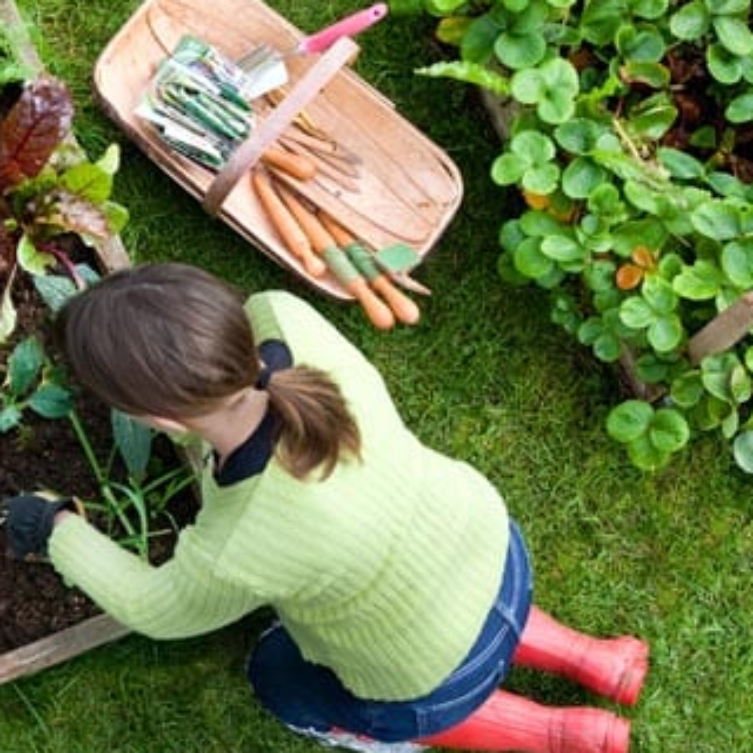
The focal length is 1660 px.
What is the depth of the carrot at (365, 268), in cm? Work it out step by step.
Edges: (325, 213), (405, 325)
Actual size: about 29.0 cm
Size in pixels = sqrt((405 - 325)^2 + (325 - 213)^2) = 138 px
Depth = focal length * actual size / size in pixels = 1660 * 29.0 / 138 = 348.8 cm
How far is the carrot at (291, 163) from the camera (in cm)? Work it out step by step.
Edges: (264, 152), (314, 175)
Actual size: about 11.6 cm
Size in pixels = sqrt((314 - 264)^2 + (175 - 152)^2) = 55 px
Depth = focal length * actual size / size in pixels = 1660 * 11.6 / 55 = 350.1 cm
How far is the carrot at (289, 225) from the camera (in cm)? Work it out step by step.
Edges: (251, 172), (317, 277)
Actual size: about 25.8 cm
Size in pixels = sqrt((317 - 251)^2 + (277 - 172)^2) = 124 px
Depth = focal length * actual size / size in pixels = 1660 * 25.8 / 124 = 345.4 cm
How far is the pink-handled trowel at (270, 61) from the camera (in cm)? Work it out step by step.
Edges: (239, 82), (386, 4)
Actual size: about 35.4 cm
Size in pixels = sqrt((386 - 239)^2 + (82 - 4)^2) = 166 px
Depth = focal length * actual size / size in pixels = 1660 * 35.4 / 166 = 354.0 cm
